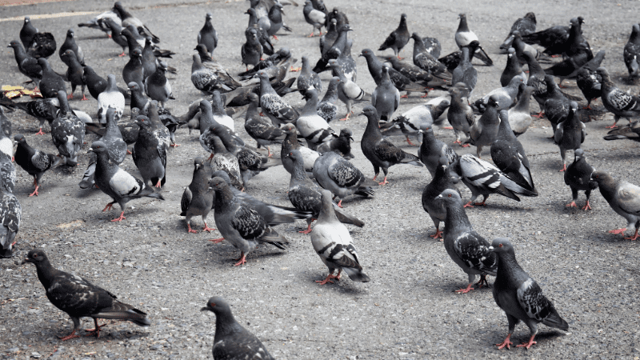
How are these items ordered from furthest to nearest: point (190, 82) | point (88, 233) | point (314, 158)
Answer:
point (190, 82)
point (314, 158)
point (88, 233)

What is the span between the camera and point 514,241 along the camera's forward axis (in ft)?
23.9

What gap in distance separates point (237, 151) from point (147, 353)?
14.2 ft

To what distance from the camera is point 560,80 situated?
14.0 meters

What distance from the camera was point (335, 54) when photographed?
1334cm

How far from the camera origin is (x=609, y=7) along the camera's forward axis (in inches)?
743

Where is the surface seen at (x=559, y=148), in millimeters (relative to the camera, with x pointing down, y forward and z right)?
(-537, 10086, 4073)

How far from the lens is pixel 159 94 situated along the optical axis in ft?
38.2

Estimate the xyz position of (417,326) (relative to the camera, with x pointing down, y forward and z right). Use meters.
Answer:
(1.38, 5.59, 0.92)

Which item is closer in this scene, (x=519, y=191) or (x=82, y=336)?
(x=82, y=336)

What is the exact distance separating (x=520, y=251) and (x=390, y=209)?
1.96 meters

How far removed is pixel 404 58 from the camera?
15.6 metres

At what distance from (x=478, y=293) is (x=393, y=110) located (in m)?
5.64

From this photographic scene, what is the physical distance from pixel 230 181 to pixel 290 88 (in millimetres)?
6100

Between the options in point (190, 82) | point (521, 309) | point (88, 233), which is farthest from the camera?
point (190, 82)

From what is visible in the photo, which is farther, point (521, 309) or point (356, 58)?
point (356, 58)

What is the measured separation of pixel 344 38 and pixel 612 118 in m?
6.22

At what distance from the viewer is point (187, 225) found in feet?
25.0

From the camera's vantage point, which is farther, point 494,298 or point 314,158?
point 314,158

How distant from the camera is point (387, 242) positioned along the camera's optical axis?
7.38m

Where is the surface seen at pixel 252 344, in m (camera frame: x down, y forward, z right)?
(1.25, 4.52, -0.51)

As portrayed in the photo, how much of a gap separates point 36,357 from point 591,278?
551cm

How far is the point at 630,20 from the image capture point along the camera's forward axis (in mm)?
17656
